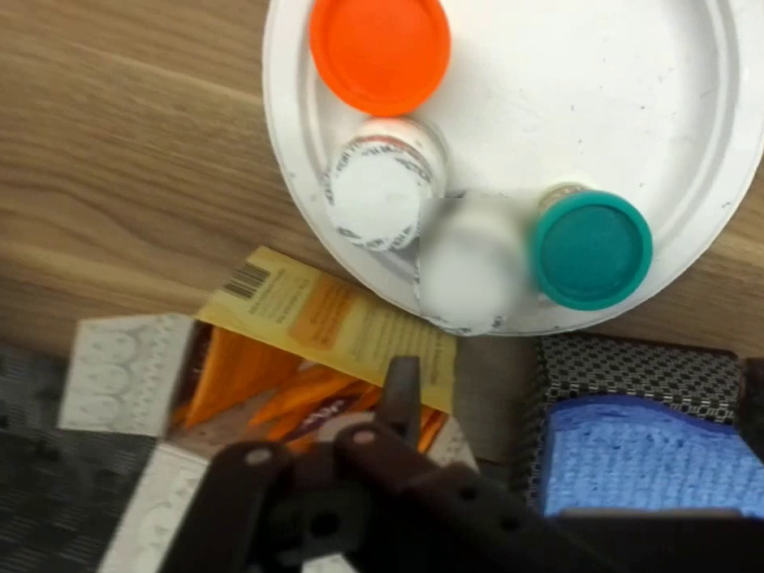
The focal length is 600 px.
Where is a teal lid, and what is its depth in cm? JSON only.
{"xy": [590, 240], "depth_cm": 24.6}
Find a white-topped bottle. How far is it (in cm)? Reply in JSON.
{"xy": [388, 169], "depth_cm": 20.4}
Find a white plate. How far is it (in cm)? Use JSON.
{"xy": [608, 94], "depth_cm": 27.2}
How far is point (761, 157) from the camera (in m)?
0.28
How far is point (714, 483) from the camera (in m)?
0.26
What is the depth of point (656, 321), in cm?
32.0
